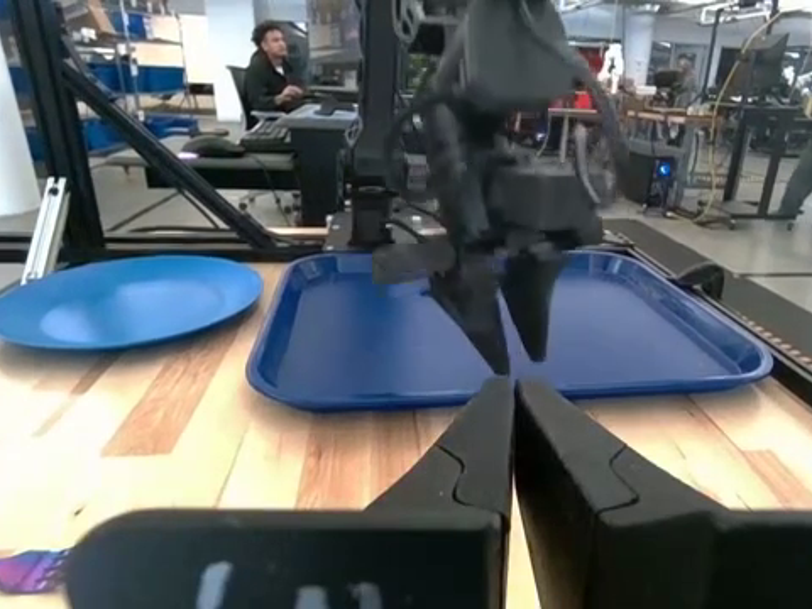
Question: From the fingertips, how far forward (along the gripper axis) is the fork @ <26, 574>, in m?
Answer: About 0.114 m, forward only.

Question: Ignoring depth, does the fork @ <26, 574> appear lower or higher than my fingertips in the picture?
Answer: In the picture, the fork @ <26, 574> appears lower than the fingertips.

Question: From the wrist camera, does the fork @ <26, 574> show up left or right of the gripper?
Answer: For the fork @ <26, 574>, it's left.

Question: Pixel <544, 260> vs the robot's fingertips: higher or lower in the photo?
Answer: In the photo, pixel <544, 260> appears higher than the robot's fingertips.

